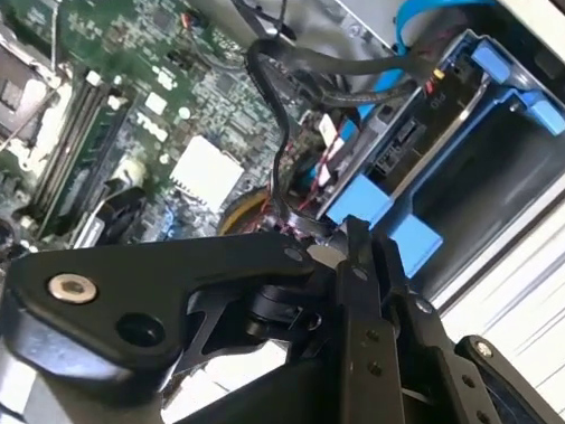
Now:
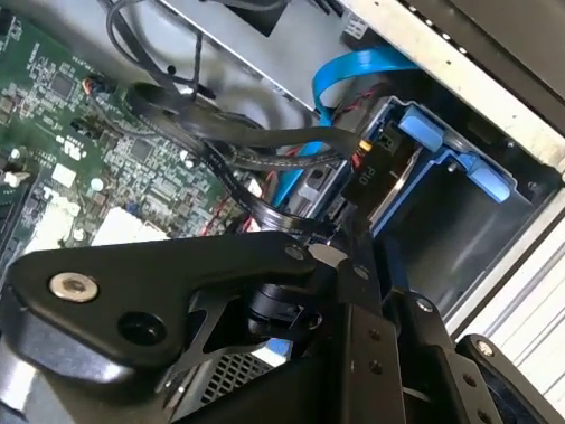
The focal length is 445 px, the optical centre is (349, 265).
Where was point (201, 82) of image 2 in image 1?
[286, 21]
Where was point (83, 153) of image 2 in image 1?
[174, 84]
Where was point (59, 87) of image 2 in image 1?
[159, 21]
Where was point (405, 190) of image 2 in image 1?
[468, 126]
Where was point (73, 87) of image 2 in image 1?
[171, 21]
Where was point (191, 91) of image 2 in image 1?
[276, 31]
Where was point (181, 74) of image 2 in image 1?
[268, 12]
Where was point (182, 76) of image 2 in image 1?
[269, 14]
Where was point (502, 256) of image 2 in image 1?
[552, 184]
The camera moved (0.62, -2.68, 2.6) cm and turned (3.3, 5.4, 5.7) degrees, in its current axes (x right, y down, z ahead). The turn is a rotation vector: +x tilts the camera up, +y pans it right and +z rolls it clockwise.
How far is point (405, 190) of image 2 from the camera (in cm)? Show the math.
In image 1: (468, 126)
Lens distortion: small
Corrected for the turn = (468, 126) rotated by (-3.3, -5.4, -5.7) degrees = (410, 147)
Shift in y = 147 - 190 = -43 px
Pixels from centre = 147 - 265 = -118 px
Depth = (focal length · move down - pixels from centre · move ahead) / shift = (445 · (-2.68) - (-118) · 2.6) / (-43) = (-1192.6 - (-306.8)) / (-43) = -885.8 / (-43) = 20.6 cm
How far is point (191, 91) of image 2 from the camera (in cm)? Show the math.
In image 1: (276, 31)
Lens distortion: small
Corrected for the turn = (276, 31) rotated by (-3.3, -5.4, -5.7) degrees = (213, 68)
Shift in y = 68 - 91 = -23 px
Pixels from centre = 68 - 265 = -197 px
Depth = (focal length · move down - pixels from centre · move ahead) / shift = (445 · (-2.68) - (-197) · 2.6) / (-23) = (-1192.6 - (-512.2)) / (-23) = -680.4 / (-23) = 29.6 cm
